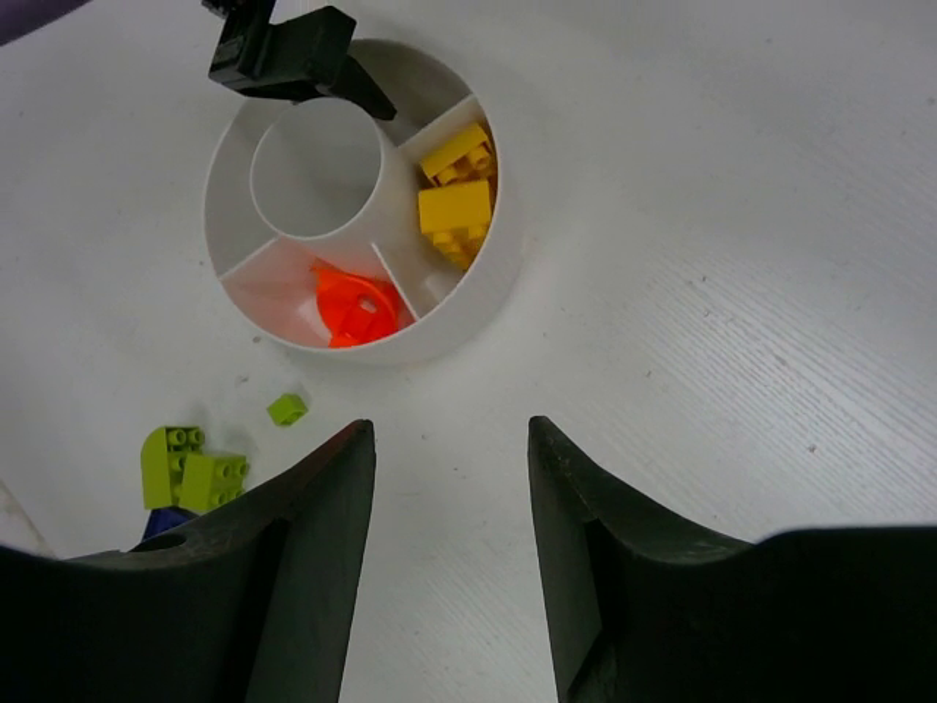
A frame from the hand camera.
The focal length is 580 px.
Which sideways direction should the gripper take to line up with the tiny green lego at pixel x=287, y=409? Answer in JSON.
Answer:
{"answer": "left"}
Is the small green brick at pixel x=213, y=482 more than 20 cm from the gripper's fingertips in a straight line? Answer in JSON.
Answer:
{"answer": true}
